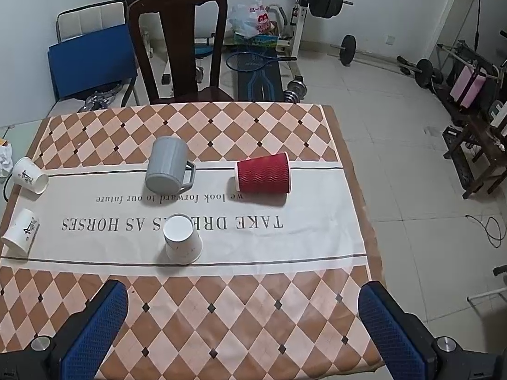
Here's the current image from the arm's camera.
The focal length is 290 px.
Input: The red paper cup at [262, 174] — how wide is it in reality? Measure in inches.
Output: 4.4 in.
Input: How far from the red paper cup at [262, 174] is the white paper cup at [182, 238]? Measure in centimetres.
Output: 21.1 cm.
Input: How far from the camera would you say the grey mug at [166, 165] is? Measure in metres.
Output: 0.558 m.
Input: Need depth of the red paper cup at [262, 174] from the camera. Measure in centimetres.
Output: 57.2 cm.
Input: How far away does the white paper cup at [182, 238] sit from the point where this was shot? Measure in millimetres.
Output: 466 mm.
